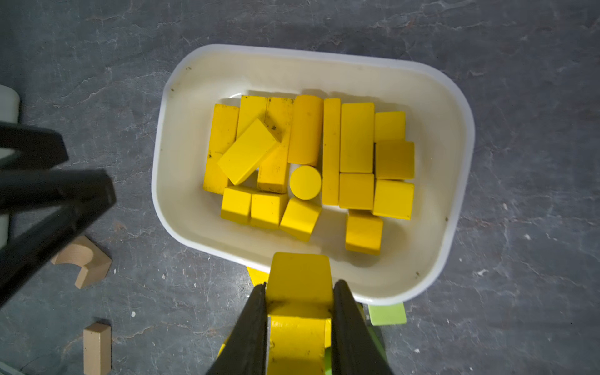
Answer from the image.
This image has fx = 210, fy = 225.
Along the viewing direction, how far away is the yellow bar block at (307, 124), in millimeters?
Approximately 198 millimeters.

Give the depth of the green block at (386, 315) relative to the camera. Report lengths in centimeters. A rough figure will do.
It's about 19 centimeters away.

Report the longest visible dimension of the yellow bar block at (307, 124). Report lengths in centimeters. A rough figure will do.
About 6 centimeters, I think.

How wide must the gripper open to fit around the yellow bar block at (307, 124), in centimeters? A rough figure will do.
I'd say 3 centimeters.

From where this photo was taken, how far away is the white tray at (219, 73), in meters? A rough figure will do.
Looks like 0.20 meters.

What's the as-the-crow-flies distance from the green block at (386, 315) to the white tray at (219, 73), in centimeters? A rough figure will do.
Straight line: 26 centimeters.

